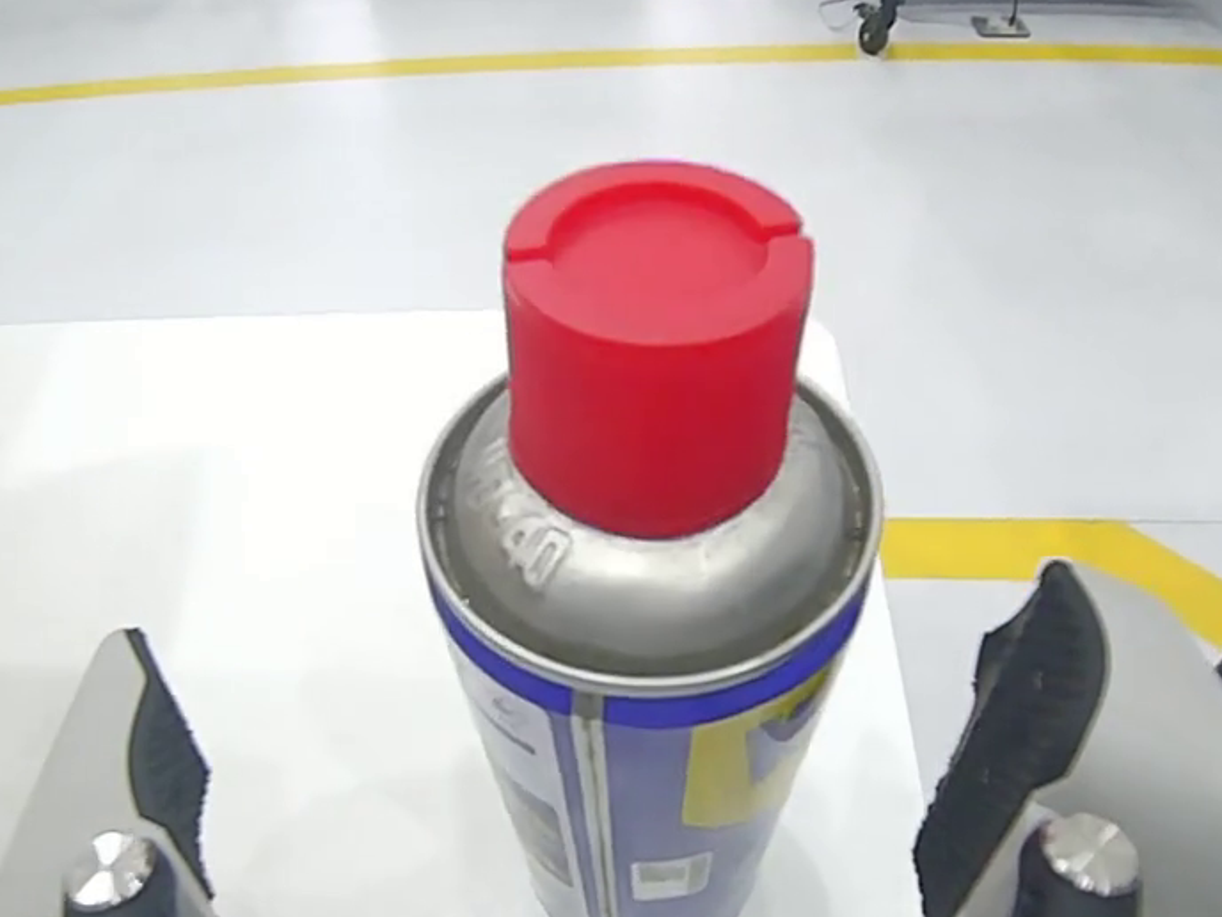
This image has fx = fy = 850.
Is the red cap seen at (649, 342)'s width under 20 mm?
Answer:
no
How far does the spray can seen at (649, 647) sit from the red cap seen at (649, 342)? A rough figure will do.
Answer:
4 cm
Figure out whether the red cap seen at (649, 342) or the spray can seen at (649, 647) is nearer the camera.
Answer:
the red cap
